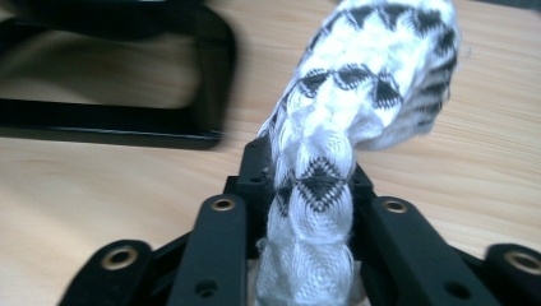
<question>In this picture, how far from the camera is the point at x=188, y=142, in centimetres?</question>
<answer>20.1 cm</answer>
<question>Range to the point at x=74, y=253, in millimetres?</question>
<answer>148 mm</answer>
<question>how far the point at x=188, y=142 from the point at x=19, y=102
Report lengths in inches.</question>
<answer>5.6 in</answer>
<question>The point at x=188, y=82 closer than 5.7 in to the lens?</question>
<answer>No</answer>
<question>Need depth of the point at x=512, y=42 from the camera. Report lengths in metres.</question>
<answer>0.318 m</answer>
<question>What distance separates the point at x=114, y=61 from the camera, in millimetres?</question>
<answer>262 mm</answer>
